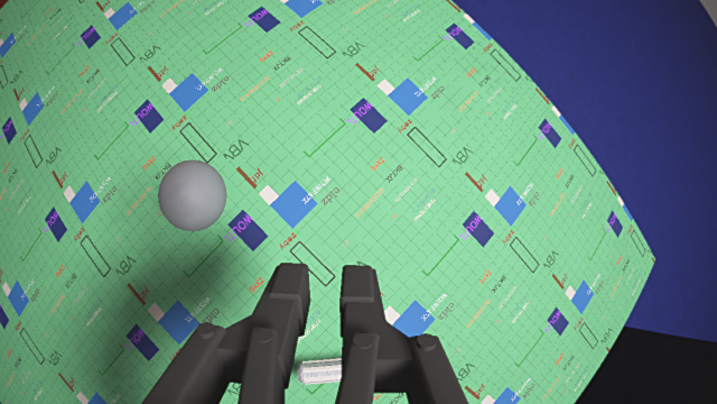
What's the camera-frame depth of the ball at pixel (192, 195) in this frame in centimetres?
22.4 cm.
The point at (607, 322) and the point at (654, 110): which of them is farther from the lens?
The point at (654, 110).
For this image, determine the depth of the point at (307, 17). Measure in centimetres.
31.3 cm.
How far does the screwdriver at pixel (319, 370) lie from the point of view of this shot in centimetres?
25.7 cm.
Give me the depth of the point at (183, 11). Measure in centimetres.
29.4 cm.
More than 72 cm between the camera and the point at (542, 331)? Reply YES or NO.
NO.
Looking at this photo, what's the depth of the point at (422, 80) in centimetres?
32.4 cm.
